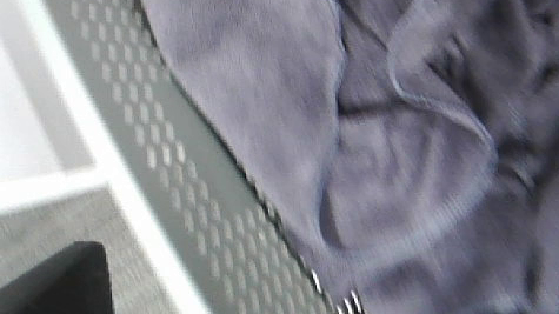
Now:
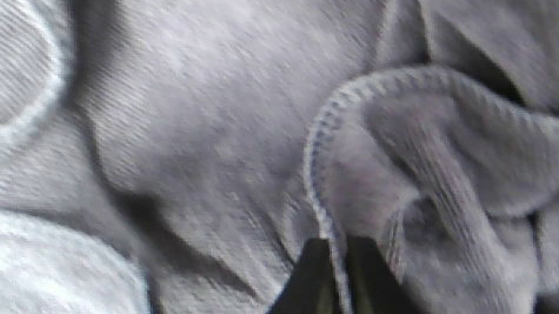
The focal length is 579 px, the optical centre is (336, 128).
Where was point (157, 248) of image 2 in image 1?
[344, 13]
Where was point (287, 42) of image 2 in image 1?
out of view
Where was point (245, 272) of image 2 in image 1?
[386, 36]
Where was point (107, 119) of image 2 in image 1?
out of view
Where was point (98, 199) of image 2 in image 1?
out of view
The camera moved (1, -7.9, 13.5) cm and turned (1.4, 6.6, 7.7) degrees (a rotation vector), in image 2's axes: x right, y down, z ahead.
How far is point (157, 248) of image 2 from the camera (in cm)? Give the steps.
Match in image 1: (344, 13)
Lens distortion: small
Without the rotation = (344, 13) rotated by (-1.4, -6.6, -7.7) degrees = (263, 31)
Shift in y = 31 − 248 = -217 px
Pixels from centre = 31 − 128 = -97 px
Depth = (focal length × move down − pixels from centre × move ahead) / shift = (579 × (-7.9) − (-97) × 13.5) / (-217) = (-4574.1 − (-1309.5)) / (-217) = -3264.6 / (-217) = 15.0 cm
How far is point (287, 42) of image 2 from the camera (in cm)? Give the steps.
Match in image 1: out of view, so can't triangulate
Depth by eye ≈ 14.6 cm
